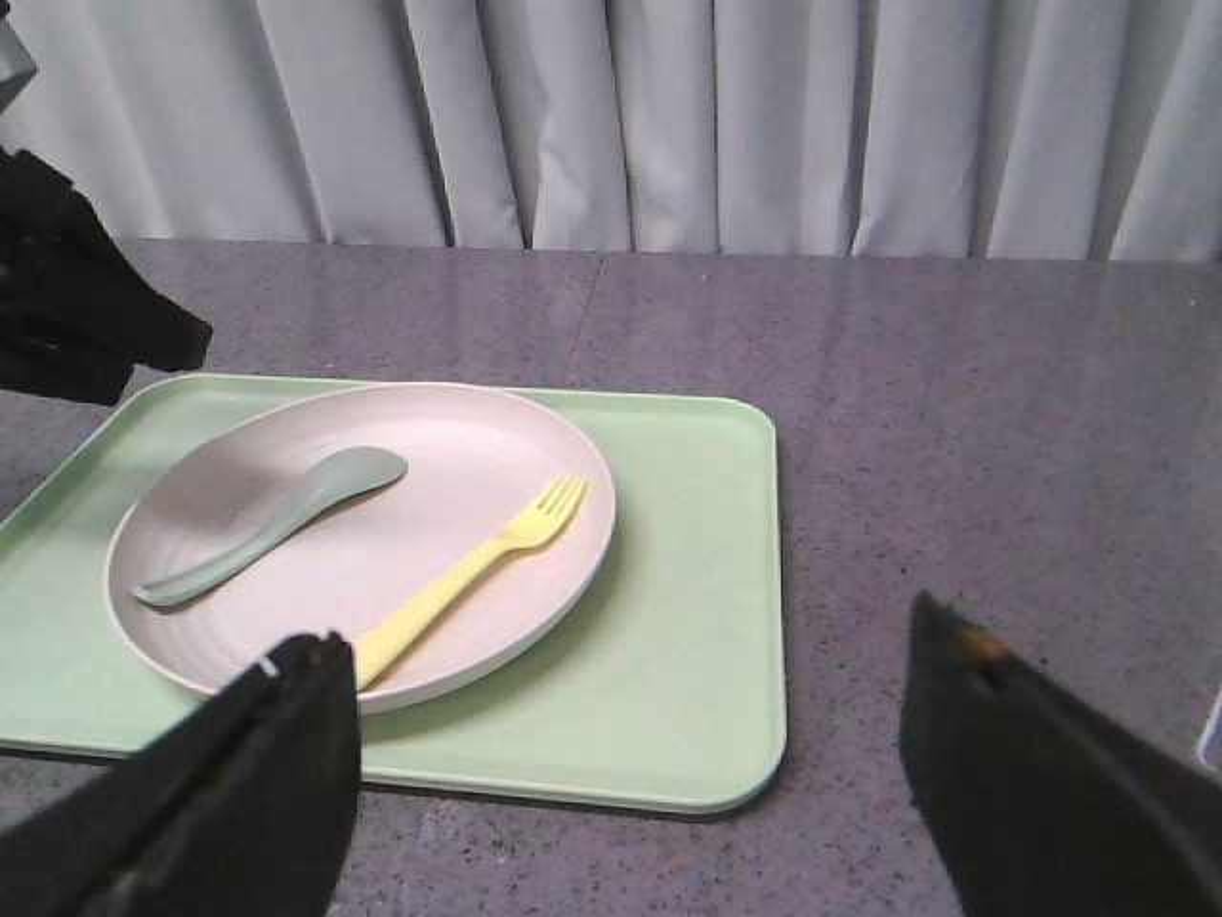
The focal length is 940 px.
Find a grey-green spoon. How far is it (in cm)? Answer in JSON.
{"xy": [358, 469], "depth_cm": 47.4}
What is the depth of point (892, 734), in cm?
35.8
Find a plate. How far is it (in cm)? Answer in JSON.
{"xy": [482, 449], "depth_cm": 50.4}
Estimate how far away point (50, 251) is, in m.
0.342
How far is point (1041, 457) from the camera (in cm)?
50.2
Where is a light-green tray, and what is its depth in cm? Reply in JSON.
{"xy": [646, 705], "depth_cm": 36.8}
